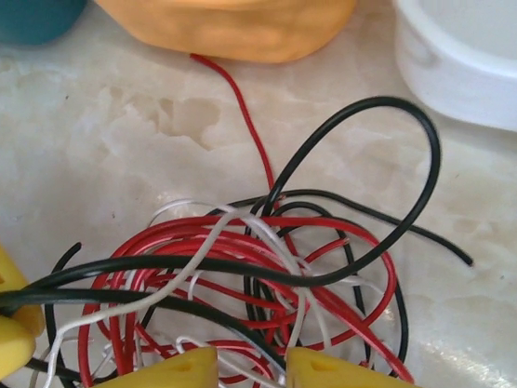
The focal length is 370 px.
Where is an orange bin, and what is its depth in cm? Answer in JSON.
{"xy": [245, 30], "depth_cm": 15.7}
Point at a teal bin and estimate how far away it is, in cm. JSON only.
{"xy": [18, 22], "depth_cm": 21.1}
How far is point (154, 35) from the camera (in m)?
0.190
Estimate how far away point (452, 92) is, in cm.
14.0
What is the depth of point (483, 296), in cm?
15.9
